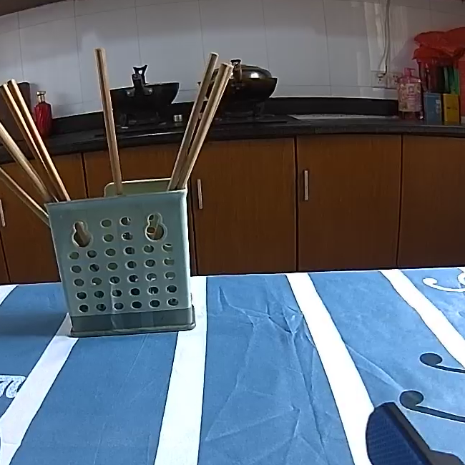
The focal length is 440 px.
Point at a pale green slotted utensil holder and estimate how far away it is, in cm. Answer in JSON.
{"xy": [122, 266], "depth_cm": 41.4}
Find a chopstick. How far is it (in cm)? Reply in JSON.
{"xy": [39, 185], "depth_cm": 37.8}
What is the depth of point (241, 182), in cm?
150.4
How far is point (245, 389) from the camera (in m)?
0.342
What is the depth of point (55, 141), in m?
1.614
